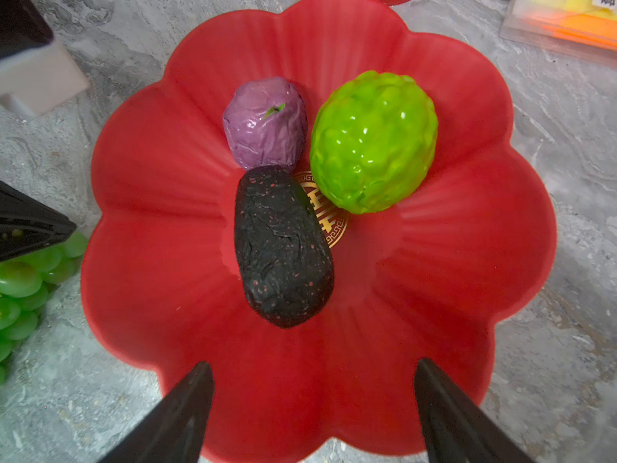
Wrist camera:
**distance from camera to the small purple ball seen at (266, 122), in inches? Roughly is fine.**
6 inches

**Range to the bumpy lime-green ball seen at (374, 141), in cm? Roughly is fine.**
12 centimetres

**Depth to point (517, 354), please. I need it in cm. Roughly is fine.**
16 centimetres

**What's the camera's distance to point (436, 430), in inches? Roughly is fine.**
3 inches

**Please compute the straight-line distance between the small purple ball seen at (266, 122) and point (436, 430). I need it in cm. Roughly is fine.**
15 centimetres

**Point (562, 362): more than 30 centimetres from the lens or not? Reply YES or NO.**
NO

